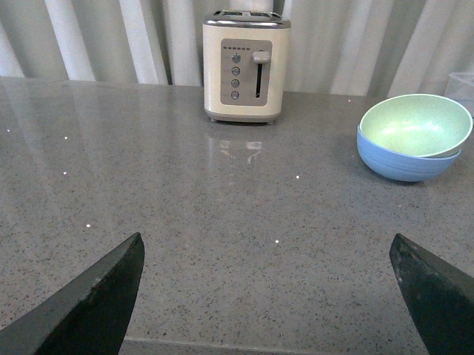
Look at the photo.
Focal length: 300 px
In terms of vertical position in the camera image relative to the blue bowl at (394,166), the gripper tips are further down.
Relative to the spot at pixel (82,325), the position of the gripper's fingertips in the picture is higher.
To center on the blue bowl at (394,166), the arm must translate right.
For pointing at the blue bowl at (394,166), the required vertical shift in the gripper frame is down.
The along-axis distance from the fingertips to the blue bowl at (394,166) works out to 0.263 meters.
